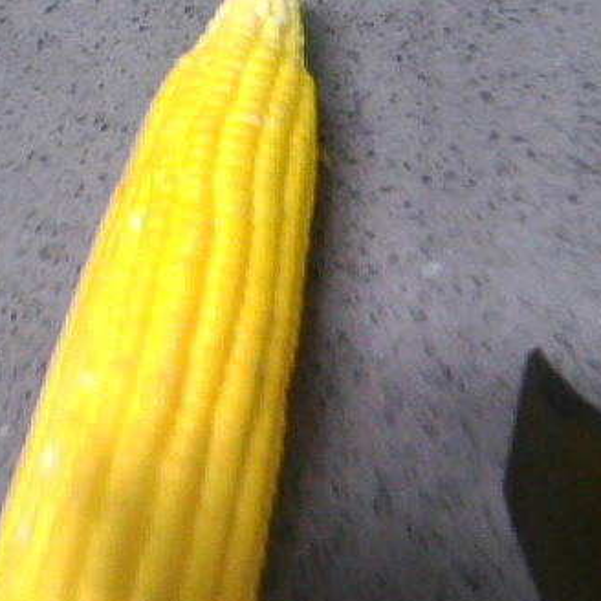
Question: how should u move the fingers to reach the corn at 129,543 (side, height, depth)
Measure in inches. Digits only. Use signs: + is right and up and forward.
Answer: [-0.7, -1.5, +1.1]

